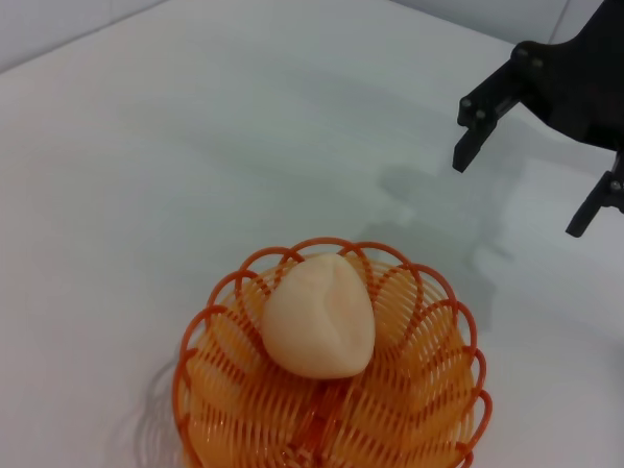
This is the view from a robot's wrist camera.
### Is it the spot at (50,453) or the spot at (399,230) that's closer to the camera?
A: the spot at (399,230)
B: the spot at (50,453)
B

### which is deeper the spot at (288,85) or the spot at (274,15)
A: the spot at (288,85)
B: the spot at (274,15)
B

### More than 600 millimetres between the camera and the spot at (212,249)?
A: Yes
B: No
B

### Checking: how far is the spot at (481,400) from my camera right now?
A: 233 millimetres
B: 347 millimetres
B

